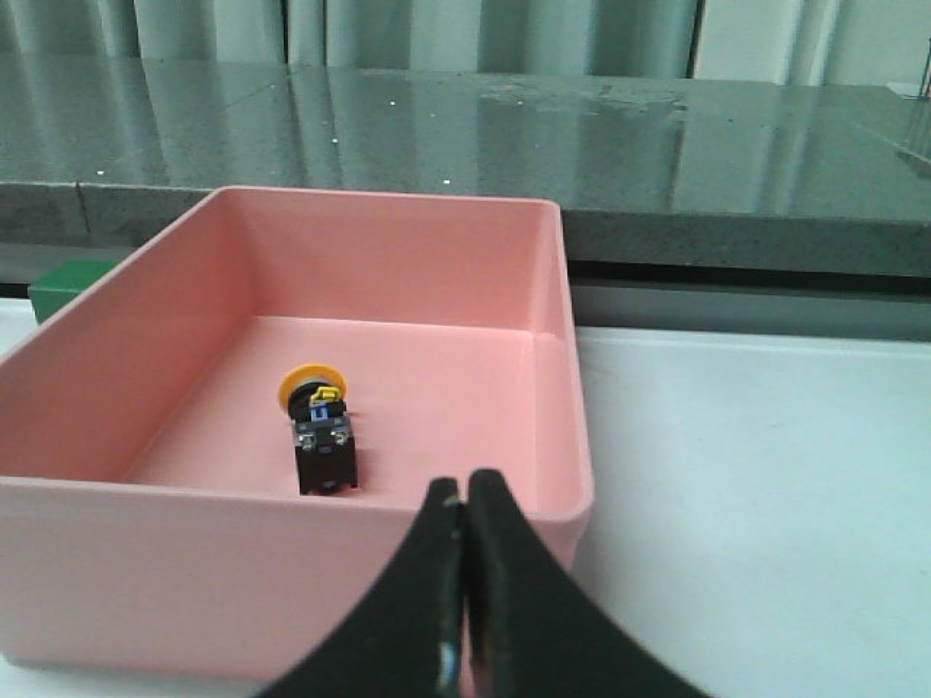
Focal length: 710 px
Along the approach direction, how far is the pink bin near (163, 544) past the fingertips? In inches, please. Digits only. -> 3.9
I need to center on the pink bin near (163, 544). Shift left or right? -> left
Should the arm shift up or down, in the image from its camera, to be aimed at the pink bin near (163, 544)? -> down
